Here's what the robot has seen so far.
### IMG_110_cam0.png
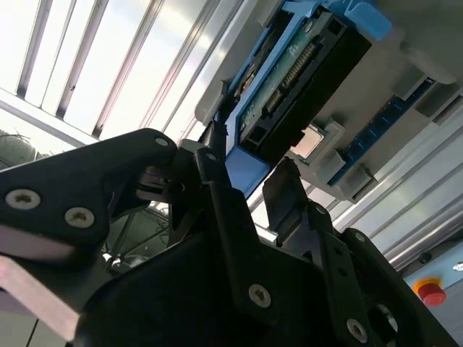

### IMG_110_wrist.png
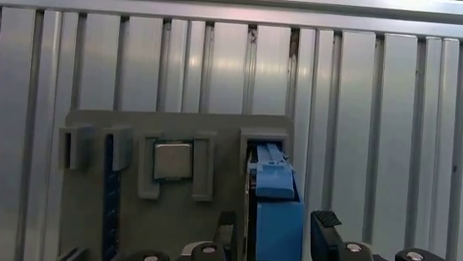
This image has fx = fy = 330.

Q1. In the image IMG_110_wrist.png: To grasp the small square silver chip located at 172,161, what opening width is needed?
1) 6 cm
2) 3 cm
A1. 2) 3 cm

